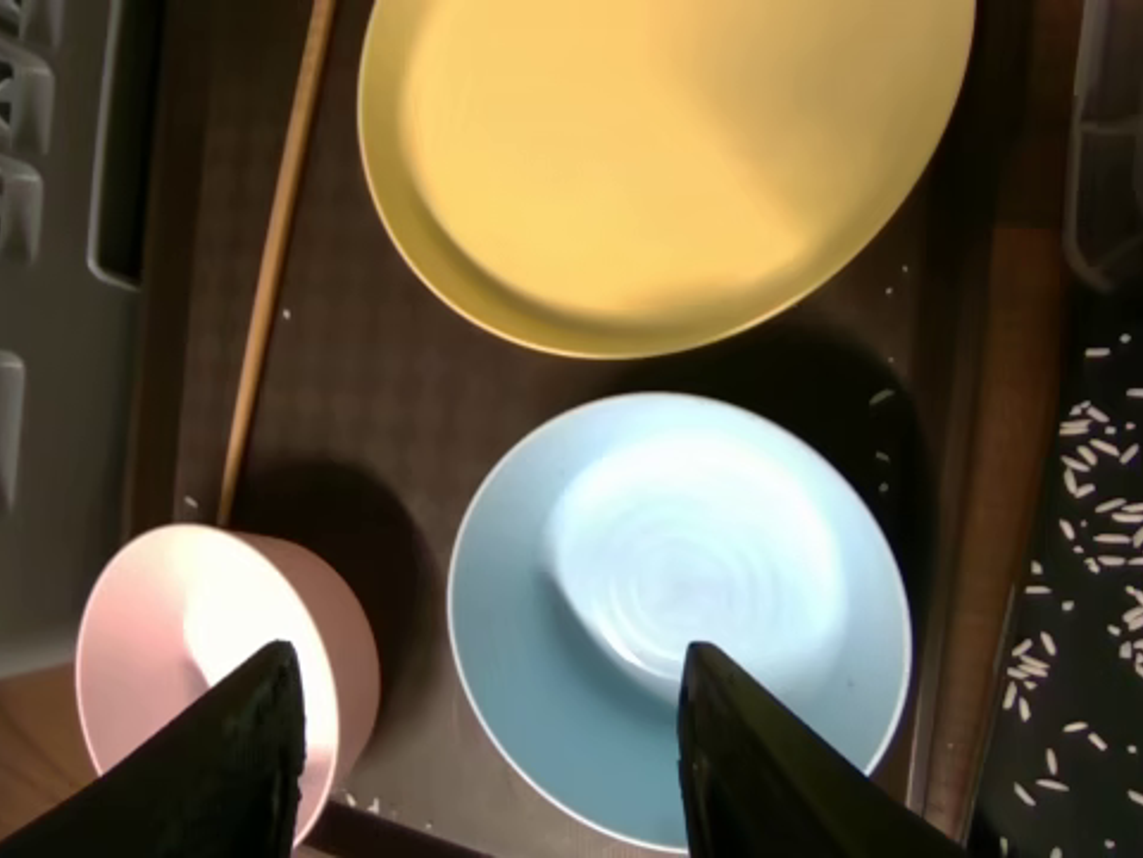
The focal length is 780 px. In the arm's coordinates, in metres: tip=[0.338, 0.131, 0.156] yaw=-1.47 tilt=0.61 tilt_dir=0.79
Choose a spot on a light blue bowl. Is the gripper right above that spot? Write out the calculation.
Light blue bowl: pixel (682, 606)
Going straight down, the gripper lands at: (689, 552)
Gap right in the image ~ -0.003 m
Gap up in the image ~ -0.017 m
Image right, in the arm's axes = (cos(yaw), sin(yaw)) = (cos(-1.47), sin(-1.47)) = (0.101, -0.995)
Image up, in the arm's axes = (-sin(yaw), cos(yaw)) = (0.995, 0.101)
Move = gap right * image right + gap up * image up = -0.003 * (0.101, -0.995) + (-0.017) * (0.995, 0.101) = (-0.017, 0.001) m
Target = tip + move = (0.338, 0.131) + (-0.017, 0.001) = (0.321, 0.132) m
Distance to move = sqrt((-0.017)**2 + 0.001**2) = 0.017 m
Lined up (within 0.02 m)? 0.017 < 0.02, so yes
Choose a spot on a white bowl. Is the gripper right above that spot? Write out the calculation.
White bowl: pixel (215, 644)
Going straight down, the gripper lands at: (689, 552)
Gap right in the image ~ -0.190 m
Gap up in the image ~ -0.048 m
Image right, in the arm's axes = (cos(yaw), sin(yaw)) = (cos(-1.47), sin(-1.47)) = (0.101, -0.995)
Image up, in the arm's axes = (-sin(yaw), cos(yaw)) = (0.995, 0.101)
Move = gap right * image right + gap up * image up = -0.190 * (0.101, -0.995) + (-0.048) * (0.995, 0.101) = (-0.067, 0.184) m
Target = tip + move = (0.338, 0.131) + (-0.067, 0.184) = (0.271, 0.315) m
Distance to move = sqrt((-0.067)**2 + 0.184**2) = 0.196 m
Lined up (within 0.02 m)? 0.196 >= 0.02, so no
